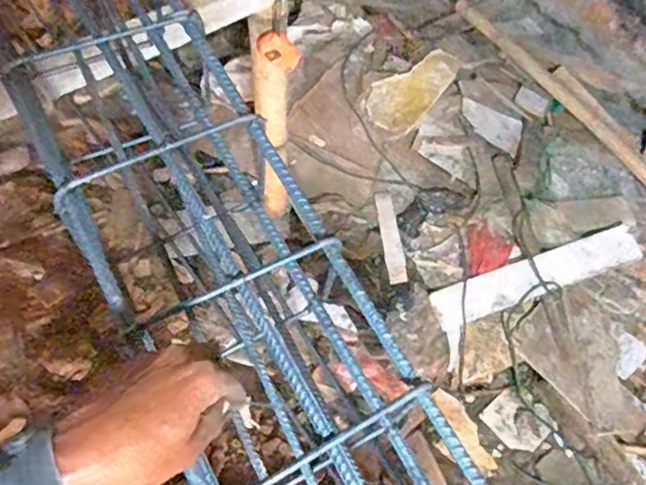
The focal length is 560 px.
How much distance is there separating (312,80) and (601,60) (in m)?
0.90

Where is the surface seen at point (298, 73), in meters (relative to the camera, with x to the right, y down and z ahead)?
(-0.071, -0.480, 1.607)

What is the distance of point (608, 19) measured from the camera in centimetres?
170.8

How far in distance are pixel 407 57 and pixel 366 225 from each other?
1.682 ft

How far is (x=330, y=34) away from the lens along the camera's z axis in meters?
1.63

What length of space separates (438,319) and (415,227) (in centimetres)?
24.8

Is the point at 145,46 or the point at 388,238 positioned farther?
the point at 388,238

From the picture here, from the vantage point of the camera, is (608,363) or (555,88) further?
(555,88)

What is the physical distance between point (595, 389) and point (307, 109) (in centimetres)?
102.5

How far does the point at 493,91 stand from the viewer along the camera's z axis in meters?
1.69

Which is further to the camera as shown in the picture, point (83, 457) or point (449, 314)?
point (449, 314)

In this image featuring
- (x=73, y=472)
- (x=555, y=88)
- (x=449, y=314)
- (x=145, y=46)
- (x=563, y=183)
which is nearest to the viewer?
(x=73, y=472)

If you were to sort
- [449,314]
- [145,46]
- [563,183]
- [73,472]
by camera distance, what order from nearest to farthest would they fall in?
1. [73,472]
2. [145,46]
3. [449,314]
4. [563,183]

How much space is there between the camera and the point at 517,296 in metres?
1.42

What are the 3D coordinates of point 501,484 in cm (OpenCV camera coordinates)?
(41.1, 55.8, 130.0)

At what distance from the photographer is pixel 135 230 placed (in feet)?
2.11

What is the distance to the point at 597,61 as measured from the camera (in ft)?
5.70

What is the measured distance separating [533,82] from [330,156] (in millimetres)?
785

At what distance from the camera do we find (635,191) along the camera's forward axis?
1.64m

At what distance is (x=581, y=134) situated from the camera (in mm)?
1676

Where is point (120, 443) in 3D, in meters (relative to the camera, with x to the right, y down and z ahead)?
(-0.118, 0.117, 0.328)

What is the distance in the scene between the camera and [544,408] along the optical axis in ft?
4.50

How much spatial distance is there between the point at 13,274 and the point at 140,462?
133.0 cm
